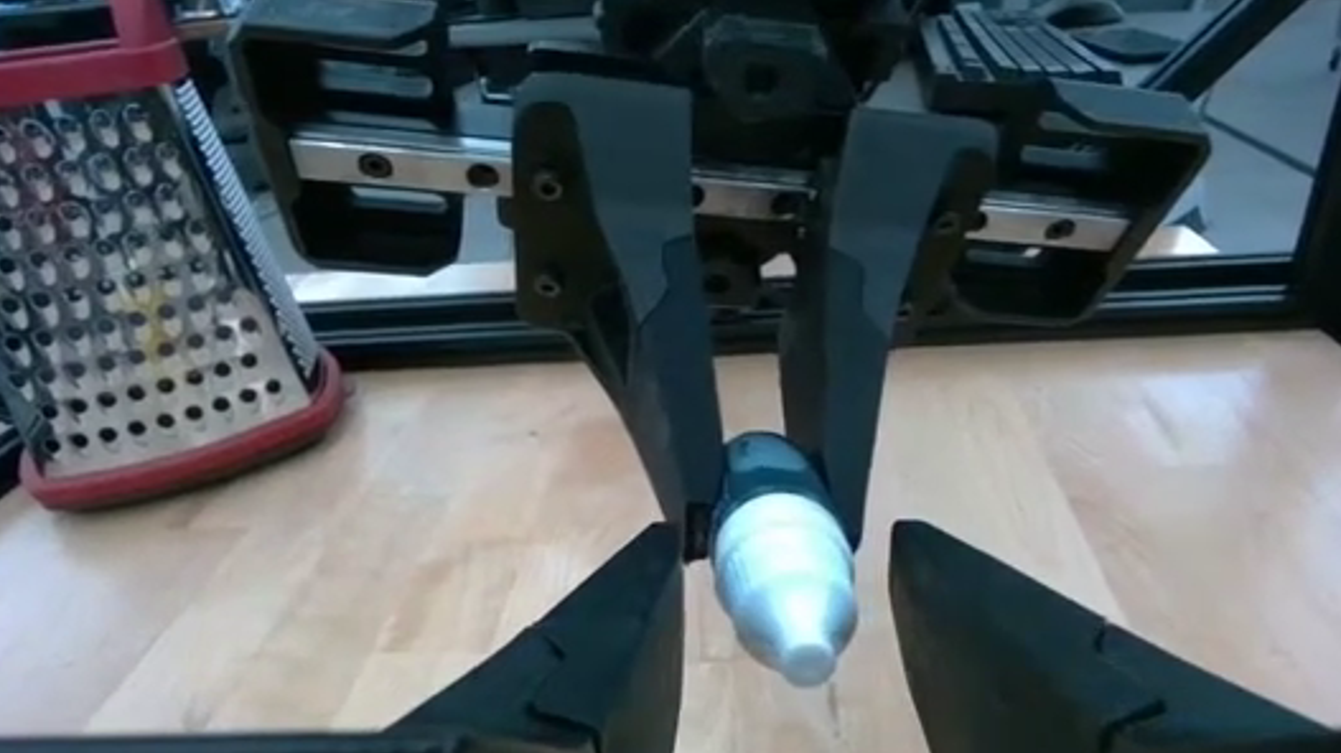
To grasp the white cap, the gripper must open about 1.5 cm.
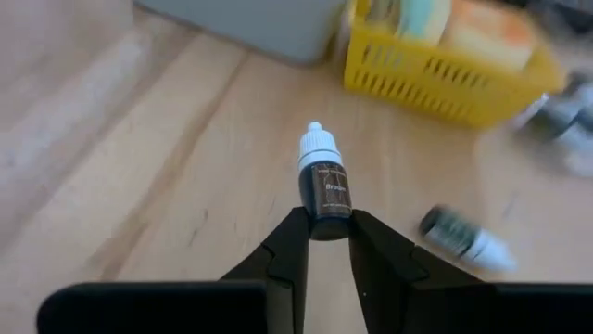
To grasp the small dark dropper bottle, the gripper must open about 1.8 cm.
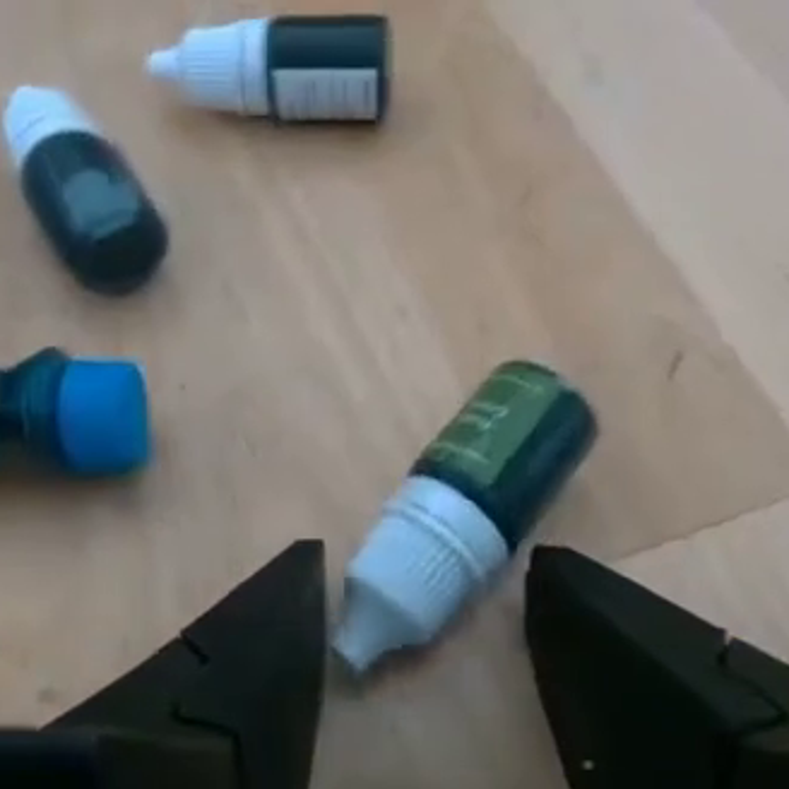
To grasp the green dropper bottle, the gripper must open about 1.7 cm.
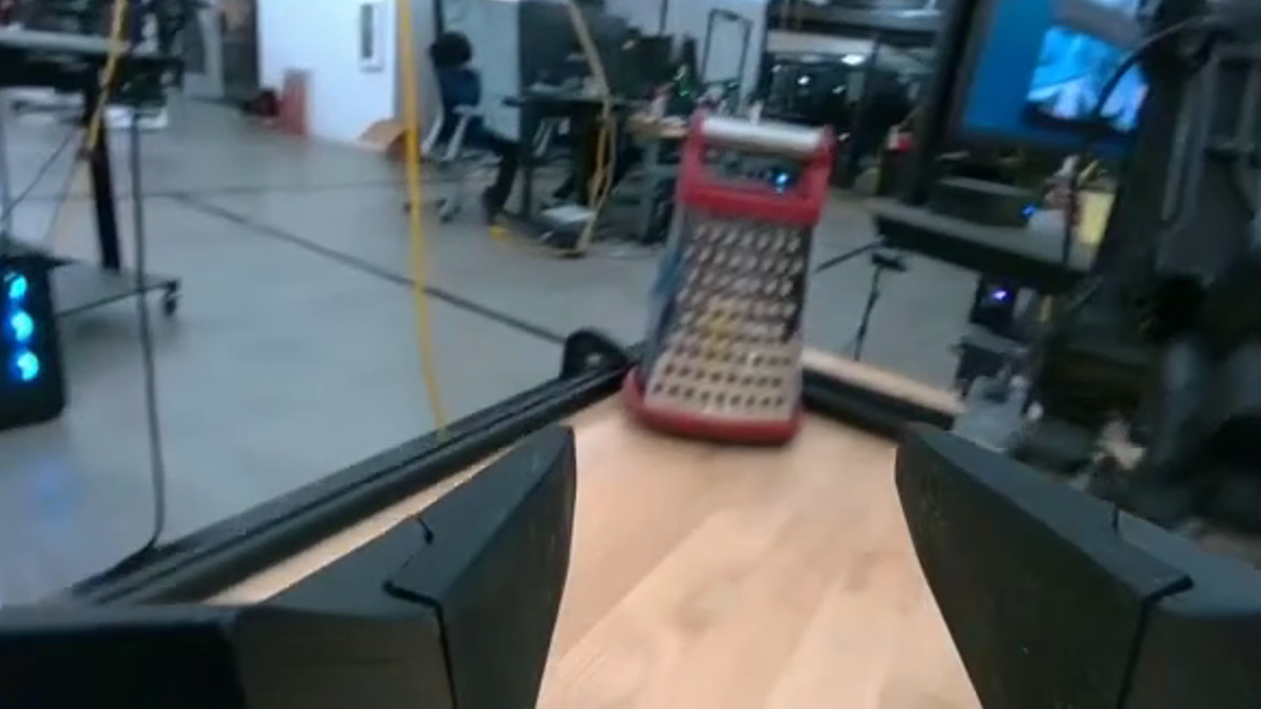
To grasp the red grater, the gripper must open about 11.6 cm.
